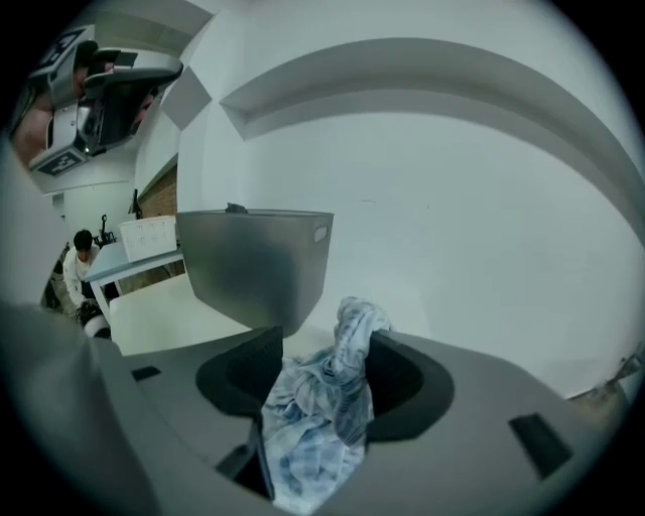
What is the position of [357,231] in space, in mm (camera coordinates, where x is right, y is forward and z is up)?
(109, 463, 74)

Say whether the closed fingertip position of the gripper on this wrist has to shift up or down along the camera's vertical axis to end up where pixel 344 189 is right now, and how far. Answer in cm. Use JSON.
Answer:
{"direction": "up", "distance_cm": 25.5}

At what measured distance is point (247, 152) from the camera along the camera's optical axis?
56.9 centimetres

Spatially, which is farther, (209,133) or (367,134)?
(209,133)

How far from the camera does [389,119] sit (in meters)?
0.336

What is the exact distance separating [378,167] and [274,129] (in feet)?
1.444

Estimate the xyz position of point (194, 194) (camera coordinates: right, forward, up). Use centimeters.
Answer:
(-51.8, 48.6, 24.8)

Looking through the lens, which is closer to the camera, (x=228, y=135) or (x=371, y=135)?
(x=371, y=135)

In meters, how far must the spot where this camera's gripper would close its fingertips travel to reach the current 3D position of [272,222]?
0.143

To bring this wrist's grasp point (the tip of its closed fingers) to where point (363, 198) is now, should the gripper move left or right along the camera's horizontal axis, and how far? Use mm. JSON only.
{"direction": "right", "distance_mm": 130}

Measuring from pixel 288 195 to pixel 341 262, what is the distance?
1.017ft

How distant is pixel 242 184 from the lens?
61.8cm

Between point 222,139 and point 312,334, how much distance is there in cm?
78.3

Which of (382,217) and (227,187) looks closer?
(382,217)

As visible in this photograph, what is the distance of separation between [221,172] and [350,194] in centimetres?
53.8

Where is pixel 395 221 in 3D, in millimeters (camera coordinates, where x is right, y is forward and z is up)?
(211, 408, 97)

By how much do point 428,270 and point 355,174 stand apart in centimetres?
36.2

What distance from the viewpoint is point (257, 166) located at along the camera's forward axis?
1.843 ft

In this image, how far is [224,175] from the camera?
1.772ft

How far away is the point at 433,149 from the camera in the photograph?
12.28 inches

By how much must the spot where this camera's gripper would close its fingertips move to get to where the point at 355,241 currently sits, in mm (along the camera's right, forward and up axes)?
(112, 367, 96)

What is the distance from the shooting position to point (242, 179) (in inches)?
24.10

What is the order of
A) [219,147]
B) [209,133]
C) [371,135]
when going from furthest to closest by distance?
[219,147] → [209,133] → [371,135]

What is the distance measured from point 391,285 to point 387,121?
504 millimetres

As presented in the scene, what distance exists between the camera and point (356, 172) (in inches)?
16.50

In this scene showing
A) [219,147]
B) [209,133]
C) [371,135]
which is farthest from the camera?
[219,147]

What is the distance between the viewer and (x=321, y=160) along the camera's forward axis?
45.1cm
